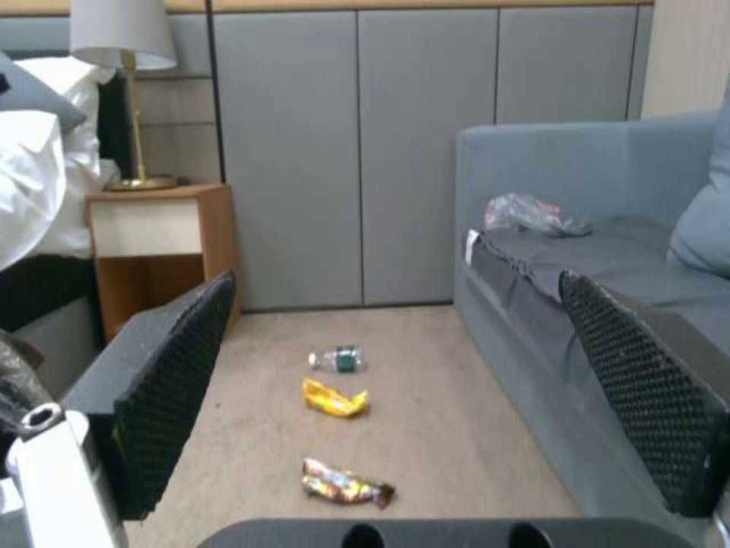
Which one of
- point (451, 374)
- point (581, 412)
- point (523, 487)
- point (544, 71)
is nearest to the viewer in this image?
point (581, 412)

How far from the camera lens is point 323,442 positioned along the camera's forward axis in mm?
915

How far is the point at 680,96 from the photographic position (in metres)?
1.296

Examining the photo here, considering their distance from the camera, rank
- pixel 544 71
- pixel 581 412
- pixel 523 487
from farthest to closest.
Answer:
pixel 544 71 → pixel 523 487 → pixel 581 412

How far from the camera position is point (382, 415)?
100.0 centimetres

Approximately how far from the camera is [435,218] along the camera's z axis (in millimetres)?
1572

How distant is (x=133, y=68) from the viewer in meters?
1.278

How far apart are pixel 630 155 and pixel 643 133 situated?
7.2cm

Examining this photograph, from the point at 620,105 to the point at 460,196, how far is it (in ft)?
2.316

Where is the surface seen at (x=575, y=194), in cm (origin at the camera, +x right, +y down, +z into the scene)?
(78.6, -22.8, 139.4)

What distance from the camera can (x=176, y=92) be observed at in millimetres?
1444

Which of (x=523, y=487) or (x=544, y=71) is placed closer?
(x=523, y=487)

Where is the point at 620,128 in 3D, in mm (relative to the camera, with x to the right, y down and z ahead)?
(940, -408, 1367)

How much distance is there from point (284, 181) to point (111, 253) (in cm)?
63.9

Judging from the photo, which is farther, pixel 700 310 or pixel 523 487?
pixel 523 487

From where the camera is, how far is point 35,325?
3.365 feet

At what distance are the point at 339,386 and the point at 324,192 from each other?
0.658 meters

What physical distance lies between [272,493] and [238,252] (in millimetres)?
967

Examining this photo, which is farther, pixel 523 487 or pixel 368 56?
pixel 368 56

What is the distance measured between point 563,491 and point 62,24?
193.6cm

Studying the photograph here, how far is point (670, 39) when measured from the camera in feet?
4.368

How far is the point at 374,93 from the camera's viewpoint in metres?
1.452

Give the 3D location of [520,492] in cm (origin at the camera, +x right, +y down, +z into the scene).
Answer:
(31.5, 33.3, 75.6)
